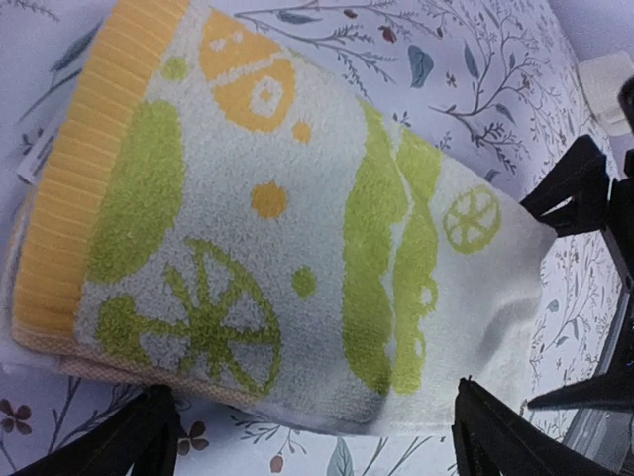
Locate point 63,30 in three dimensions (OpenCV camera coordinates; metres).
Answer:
(-0.094, -0.076, 0.087)

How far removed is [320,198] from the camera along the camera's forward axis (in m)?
0.11

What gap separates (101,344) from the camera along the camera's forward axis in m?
0.08

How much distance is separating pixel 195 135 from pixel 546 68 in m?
0.37

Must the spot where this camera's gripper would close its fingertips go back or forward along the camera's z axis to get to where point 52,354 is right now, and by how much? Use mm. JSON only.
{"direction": "back", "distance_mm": 22}

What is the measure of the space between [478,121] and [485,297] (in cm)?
10.9

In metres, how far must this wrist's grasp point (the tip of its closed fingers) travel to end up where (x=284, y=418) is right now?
0.01

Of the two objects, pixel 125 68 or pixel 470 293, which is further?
pixel 470 293

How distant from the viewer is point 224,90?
9.5 centimetres

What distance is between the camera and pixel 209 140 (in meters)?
0.09

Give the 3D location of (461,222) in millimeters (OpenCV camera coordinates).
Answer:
(68, -5, 147)

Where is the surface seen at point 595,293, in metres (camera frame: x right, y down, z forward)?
(0.306, 0.065, 0.275)

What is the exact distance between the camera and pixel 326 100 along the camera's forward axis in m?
0.12

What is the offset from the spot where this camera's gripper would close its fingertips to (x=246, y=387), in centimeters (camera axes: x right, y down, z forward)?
(-2.1, -0.5, 0.0)

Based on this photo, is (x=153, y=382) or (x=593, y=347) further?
(x=593, y=347)

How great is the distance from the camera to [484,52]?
0.682ft

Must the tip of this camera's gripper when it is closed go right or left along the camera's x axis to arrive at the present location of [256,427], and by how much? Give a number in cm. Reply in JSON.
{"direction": "left", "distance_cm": 2.1}

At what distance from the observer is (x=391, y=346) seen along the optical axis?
4.70 inches

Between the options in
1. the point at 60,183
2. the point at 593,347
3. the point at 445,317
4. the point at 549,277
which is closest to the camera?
the point at 60,183

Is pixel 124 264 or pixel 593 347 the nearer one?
pixel 124 264

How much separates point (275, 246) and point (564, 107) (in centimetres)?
36.4

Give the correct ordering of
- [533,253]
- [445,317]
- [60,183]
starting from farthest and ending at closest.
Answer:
[533,253] → [445,317] → [60,183]

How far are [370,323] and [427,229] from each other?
0.05 meters

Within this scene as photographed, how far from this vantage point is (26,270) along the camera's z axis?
2.55 inches

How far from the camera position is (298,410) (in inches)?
3.90

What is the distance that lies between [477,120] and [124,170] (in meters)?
0.19

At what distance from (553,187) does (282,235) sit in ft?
0.46
